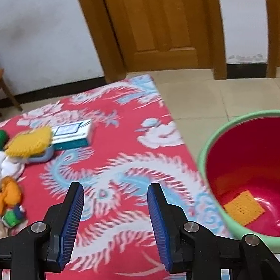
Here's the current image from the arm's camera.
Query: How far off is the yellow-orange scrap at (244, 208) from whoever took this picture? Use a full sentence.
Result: In camera coordinates, the yellow-orange scrap at (244, 208) has a depth of 17.1 in.
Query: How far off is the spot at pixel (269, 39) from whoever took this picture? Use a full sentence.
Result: In camera coordinates, the spot at pixel (269, 39) has a depth of 45.8 in.
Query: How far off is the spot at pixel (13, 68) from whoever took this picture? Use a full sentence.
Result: In camera coordinates, the spot at pixel (13, 68) has a depth of 66.2 in.
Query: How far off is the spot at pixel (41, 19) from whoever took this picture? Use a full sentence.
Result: In camera coordinates, the spot at pixel (41, 19) has a depth of 52.5 in.
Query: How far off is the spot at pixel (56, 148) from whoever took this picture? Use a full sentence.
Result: In camera coordinates, the spot at pixel (56, 148) has a depth of 13.3 in.
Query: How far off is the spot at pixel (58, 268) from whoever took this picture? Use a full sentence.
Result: In camera coordinates, the spot at pixel (58, 268) has a depth of 2.5 in.
